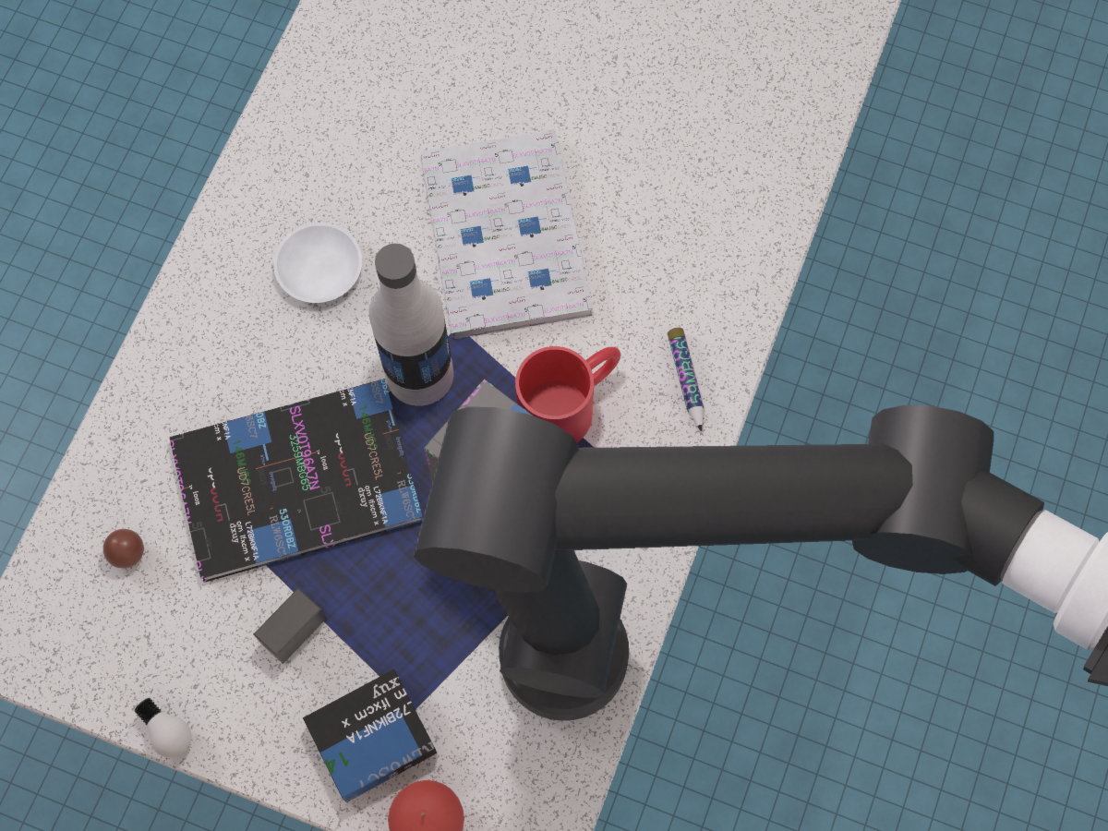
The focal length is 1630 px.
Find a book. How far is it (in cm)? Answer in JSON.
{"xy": [295, 480], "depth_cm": 139.8}
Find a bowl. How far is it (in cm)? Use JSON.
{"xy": [318, 262], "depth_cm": 148.0}
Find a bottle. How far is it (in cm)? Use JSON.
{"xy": [410, 330], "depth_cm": 129.3}
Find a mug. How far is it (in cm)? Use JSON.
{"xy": [562, 385], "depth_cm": 143.7}
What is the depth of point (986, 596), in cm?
213.7
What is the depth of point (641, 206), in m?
1.503
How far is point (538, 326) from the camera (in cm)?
146.2
